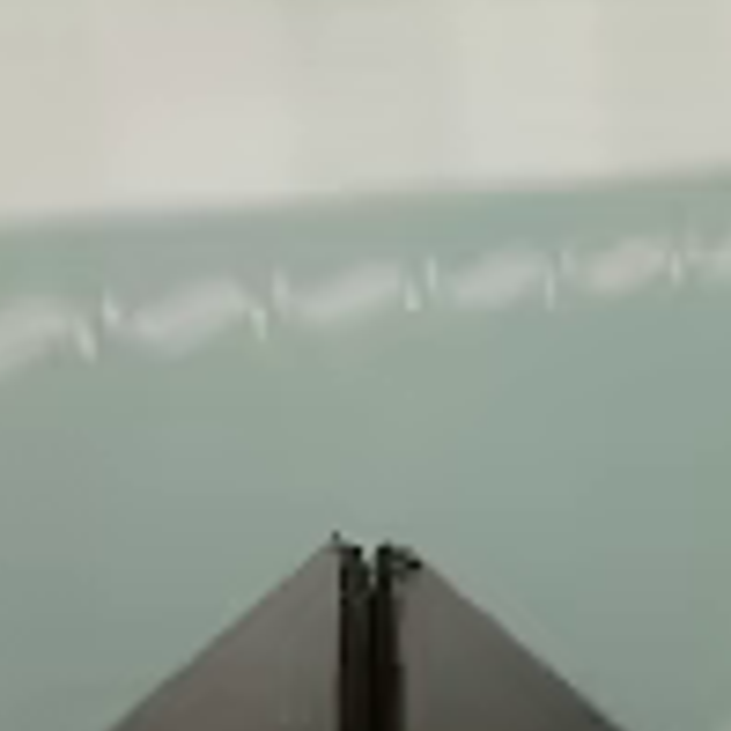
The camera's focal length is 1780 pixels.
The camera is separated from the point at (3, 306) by 30.5 cm.
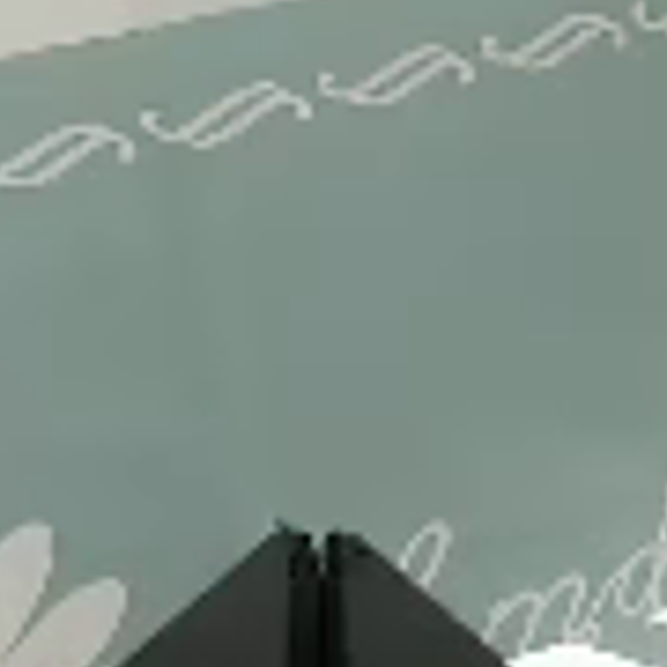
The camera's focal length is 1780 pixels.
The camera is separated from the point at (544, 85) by 35.2 cm.
